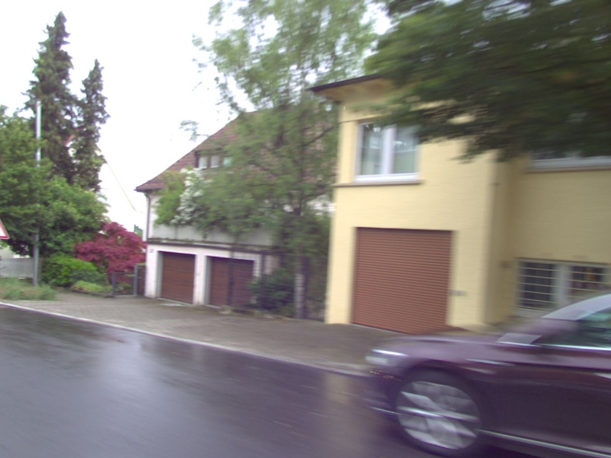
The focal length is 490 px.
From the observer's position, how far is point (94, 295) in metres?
18.7

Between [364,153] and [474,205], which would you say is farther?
[364,153]

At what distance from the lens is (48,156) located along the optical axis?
24416 millimetres

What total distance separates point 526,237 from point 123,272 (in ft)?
59.2

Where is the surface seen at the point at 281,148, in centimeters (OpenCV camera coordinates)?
(-73, -222, 1408)

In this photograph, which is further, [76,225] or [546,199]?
[76,225]

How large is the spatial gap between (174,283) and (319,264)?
19.7 feet

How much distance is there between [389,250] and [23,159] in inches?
620

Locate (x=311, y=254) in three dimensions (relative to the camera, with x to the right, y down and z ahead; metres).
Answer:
(0.14, 0.74, 14.84)

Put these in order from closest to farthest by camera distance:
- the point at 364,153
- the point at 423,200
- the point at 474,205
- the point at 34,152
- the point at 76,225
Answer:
1. the point at 474,205
2. the point at 423,200
3. the point at 364,153
4. the point at 34,152
5. the point at 76,225

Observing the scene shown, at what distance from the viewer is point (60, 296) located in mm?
16421

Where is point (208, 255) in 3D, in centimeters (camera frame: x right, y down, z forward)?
(-358, 97, 1774)

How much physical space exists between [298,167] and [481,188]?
4699 mm

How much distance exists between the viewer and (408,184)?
36.8ft

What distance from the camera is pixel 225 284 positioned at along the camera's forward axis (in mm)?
17491

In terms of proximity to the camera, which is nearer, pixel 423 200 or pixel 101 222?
pixel 423 200

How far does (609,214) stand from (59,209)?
67.7ft

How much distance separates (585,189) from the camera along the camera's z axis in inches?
400

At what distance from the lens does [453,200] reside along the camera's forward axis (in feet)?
34.8

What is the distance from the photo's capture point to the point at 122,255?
22.3 metres

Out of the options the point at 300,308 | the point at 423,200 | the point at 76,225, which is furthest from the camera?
the point at 76,225

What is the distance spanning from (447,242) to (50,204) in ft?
61.1

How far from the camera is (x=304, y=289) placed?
12.9m
